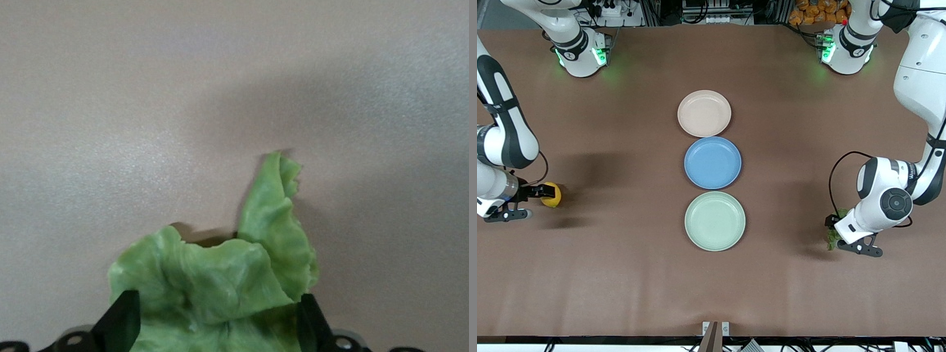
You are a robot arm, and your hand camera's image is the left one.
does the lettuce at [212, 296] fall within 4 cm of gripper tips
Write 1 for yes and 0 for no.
1

